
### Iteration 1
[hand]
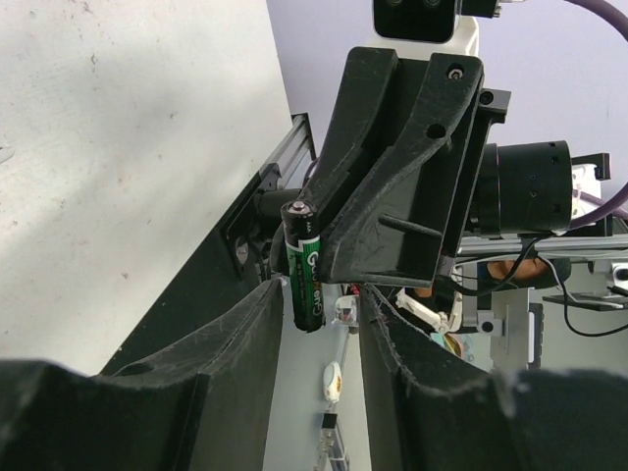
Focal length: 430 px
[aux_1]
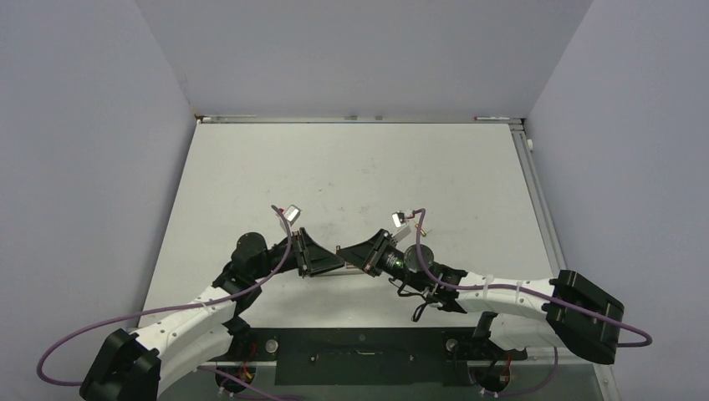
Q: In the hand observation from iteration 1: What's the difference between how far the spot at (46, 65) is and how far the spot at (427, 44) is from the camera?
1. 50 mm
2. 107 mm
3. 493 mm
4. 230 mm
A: 1.

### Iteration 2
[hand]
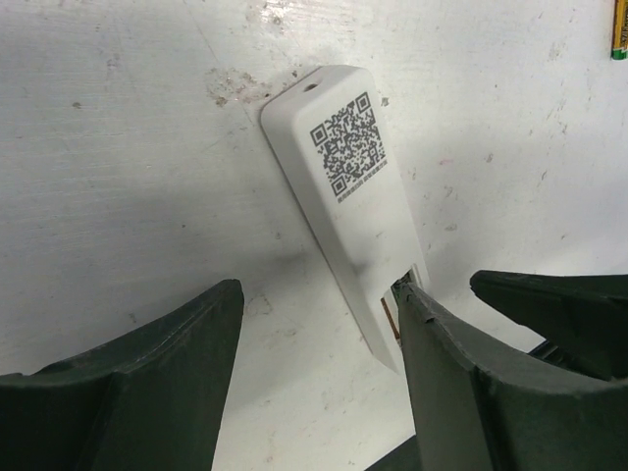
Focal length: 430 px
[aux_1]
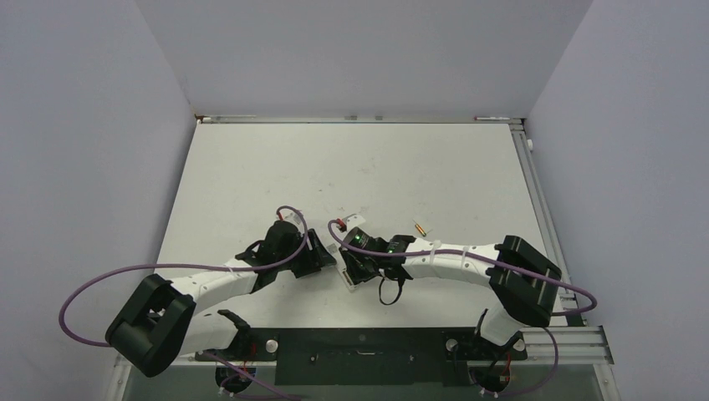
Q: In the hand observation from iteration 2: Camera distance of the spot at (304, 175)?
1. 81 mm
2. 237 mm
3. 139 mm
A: 3.
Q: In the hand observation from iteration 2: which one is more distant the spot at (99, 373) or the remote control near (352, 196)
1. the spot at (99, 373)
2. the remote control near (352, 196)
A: 2.
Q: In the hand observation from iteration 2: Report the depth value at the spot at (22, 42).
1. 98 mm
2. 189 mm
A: 1.
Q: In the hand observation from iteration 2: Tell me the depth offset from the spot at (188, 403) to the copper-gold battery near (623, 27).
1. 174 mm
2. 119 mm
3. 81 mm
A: 1.
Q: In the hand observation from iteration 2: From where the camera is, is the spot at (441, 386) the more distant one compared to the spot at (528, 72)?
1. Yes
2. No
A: 2.
